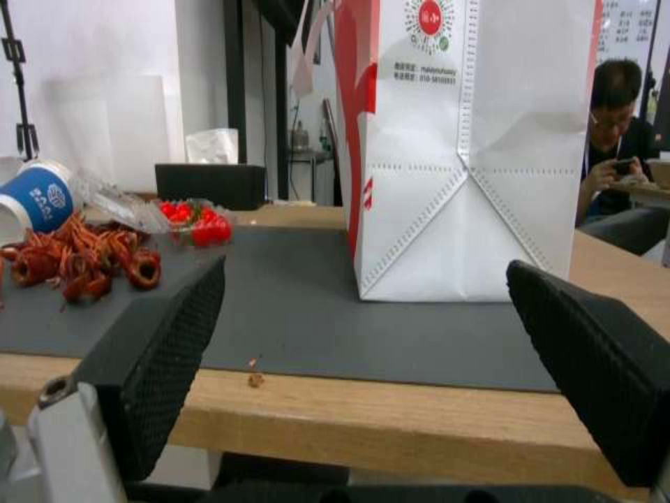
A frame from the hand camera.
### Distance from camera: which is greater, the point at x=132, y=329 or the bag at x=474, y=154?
the bag at x=474, y=154

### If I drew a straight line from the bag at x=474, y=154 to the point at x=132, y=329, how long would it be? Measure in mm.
295 millimetres

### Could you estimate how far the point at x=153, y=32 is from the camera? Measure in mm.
821 millimetres

